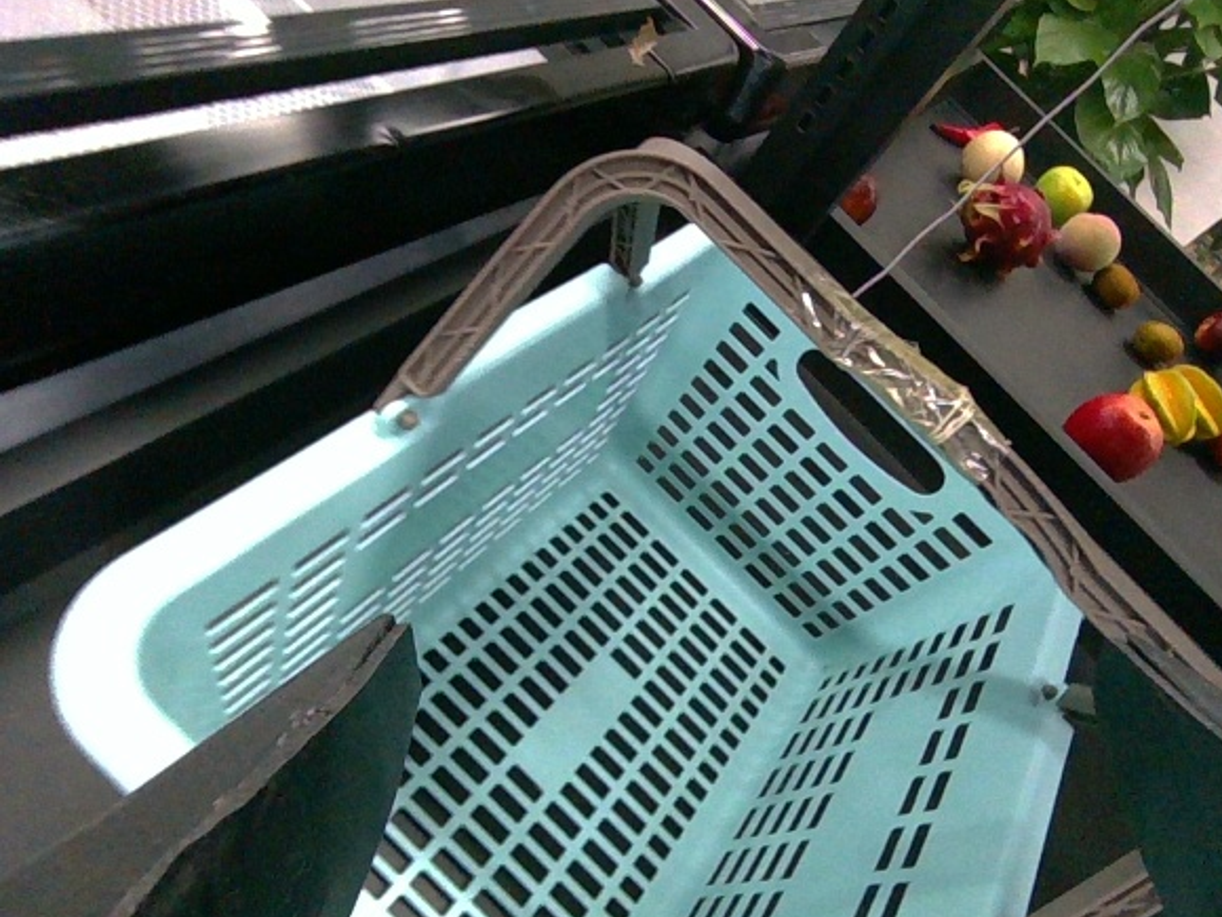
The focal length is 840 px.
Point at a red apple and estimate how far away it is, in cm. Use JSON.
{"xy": [1111, 426], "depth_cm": 89.0}
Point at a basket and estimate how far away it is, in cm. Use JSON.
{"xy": [742, 743], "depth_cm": 51.8}
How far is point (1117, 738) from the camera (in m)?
0.095
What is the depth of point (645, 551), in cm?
55.8
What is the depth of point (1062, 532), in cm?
23.3
